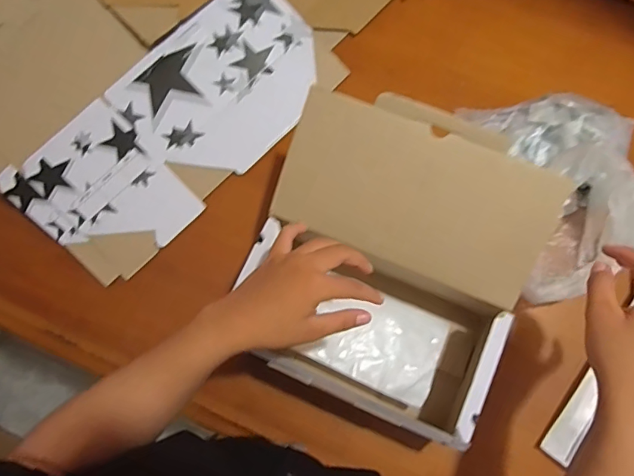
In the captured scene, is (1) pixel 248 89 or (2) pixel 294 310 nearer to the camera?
(2) pixel 294 310

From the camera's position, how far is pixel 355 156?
1.529ft

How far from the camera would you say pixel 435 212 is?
1.550 feet

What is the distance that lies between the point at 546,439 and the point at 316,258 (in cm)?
36.3

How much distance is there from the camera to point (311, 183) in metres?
0.474

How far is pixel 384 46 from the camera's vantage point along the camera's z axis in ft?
2.173

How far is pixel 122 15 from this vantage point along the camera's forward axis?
60.1 centimetres

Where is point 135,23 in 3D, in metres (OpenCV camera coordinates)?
(-0.241, -0.285, 0.604)

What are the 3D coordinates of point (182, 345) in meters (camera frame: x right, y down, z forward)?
(-0.108, 0.086, 0.365)

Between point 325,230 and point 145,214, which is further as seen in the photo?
point 145,214

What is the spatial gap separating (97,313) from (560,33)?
30.19 inches

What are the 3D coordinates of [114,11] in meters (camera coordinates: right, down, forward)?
(-0.267, -0.298, 0.601)

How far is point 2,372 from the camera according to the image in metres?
1.407

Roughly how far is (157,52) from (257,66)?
5.28 inches

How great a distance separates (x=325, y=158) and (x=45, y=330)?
1.433 feet

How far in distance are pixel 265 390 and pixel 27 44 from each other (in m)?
0.541

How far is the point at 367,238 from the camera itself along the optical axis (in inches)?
19.02

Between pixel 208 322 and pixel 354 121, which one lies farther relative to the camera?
pixel 354 121

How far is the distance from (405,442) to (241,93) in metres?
0.502

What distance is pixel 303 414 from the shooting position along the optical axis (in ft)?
1.845

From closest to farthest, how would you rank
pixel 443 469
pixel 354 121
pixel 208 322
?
1. pixel 208 322
2. pixel 354 121
3. pixel 443 469

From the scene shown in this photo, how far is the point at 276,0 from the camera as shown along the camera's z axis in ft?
2.101

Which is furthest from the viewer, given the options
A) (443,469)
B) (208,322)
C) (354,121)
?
(443,469)
